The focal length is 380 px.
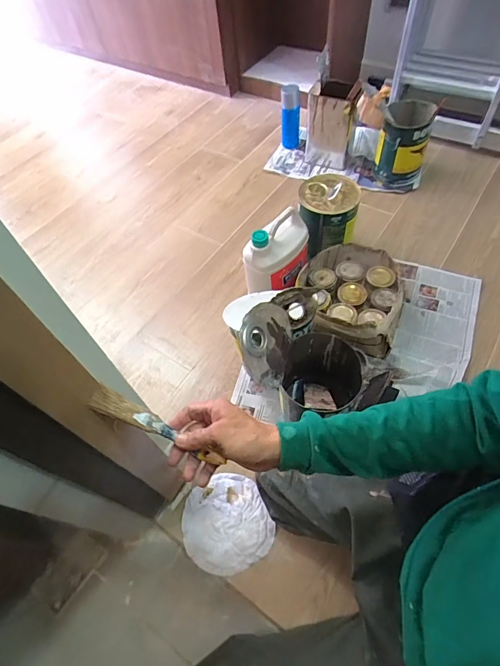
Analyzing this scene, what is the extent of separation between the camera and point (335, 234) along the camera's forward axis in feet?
3.43

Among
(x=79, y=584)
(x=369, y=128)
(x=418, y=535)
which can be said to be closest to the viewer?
(x=418, y=535)

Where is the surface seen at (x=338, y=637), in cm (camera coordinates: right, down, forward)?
(11.8, 40.5, 50.6)

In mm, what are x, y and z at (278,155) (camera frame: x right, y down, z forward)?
(110, -695, 1484)

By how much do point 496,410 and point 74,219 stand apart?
1.37 metres

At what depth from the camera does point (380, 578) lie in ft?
1.68

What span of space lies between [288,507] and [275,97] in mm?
1865

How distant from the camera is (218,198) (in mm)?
1420

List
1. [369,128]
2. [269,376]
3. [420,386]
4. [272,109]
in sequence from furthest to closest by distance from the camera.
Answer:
[272,109] > [369,128] > [420,386] > [269,376]

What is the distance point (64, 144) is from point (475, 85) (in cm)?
167.9

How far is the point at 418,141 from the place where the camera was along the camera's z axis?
1.27 meters

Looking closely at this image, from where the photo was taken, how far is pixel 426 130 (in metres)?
1.25

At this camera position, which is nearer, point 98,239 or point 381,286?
point 381,286

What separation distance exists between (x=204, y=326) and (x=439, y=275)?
2.285 ft

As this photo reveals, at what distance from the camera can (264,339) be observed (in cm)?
69.5

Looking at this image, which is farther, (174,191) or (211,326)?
(174,191)

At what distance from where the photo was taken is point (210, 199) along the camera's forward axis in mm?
1417

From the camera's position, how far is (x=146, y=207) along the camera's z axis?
1.34 meters

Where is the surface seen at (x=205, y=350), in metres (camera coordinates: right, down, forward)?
(-0.119, 0.048, 1.025)

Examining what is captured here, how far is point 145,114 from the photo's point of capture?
1.68 metres

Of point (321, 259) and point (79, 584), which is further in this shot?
point (321, 259)

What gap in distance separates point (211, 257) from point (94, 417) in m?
0.84

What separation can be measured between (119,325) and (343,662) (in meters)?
0.87
